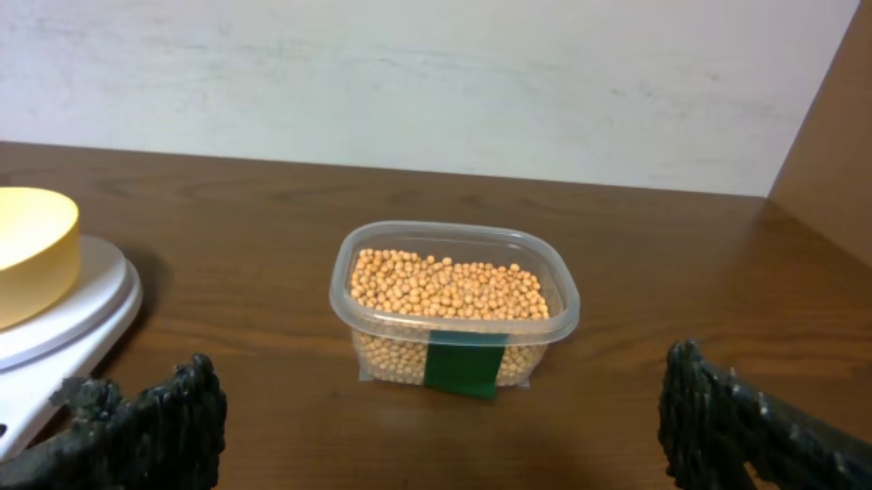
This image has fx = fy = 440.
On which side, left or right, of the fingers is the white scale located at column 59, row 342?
Left
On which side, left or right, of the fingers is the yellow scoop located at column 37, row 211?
Left
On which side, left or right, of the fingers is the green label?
Right
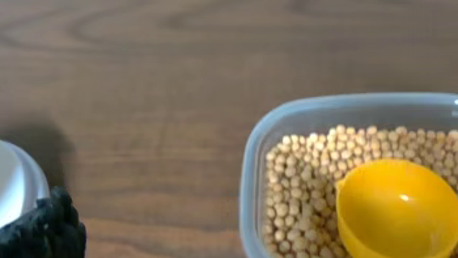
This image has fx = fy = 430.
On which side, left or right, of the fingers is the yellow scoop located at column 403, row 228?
Right
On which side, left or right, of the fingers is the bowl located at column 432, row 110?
Right
